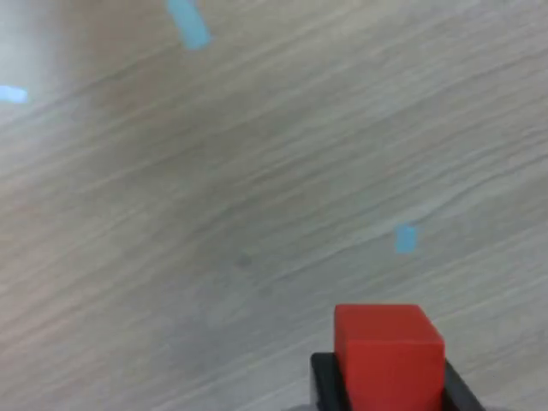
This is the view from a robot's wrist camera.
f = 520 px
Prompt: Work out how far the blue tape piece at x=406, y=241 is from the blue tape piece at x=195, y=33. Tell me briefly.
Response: It's about 15 cm.

